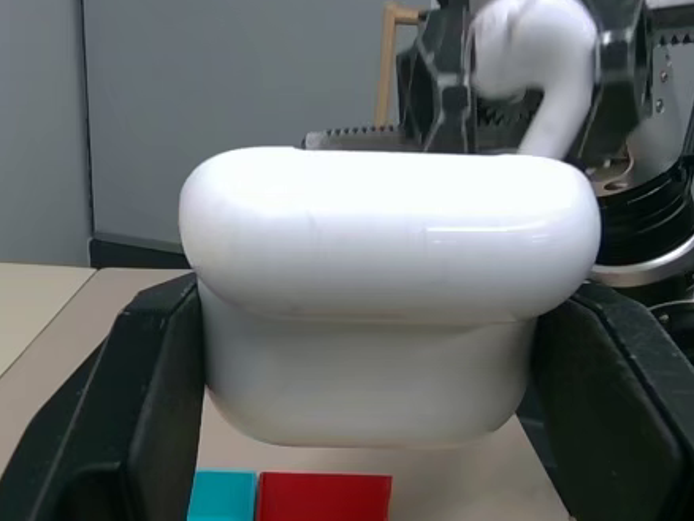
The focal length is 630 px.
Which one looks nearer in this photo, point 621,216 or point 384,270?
point 384,270

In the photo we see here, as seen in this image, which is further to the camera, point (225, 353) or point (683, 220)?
point (683, 220)

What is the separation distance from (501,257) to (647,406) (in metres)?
0.02

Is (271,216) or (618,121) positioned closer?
(271,216)

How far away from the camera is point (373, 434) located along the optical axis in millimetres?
91

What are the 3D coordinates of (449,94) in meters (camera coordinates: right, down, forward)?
(0.020, -0.032, 0.122)

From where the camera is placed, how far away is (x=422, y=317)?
0.257 ft

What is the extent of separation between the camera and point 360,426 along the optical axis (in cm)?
9.1

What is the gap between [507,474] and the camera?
1.246 ft

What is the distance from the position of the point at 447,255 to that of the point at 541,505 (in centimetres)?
33.2

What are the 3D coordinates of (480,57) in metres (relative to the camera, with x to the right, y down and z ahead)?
(0.028, -0.042, 0.131)

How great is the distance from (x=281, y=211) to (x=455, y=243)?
0.80 inches

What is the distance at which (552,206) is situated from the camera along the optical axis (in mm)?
75

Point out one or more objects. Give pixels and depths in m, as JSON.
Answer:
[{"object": "earbud", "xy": [541, 54], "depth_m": 0.122}, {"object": "case", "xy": [392, 296], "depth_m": 0.075}]

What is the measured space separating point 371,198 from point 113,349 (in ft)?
0.12

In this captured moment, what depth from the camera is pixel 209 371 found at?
0.301 feet

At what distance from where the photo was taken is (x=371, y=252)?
72 mm

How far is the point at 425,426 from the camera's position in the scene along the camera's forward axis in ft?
0.30
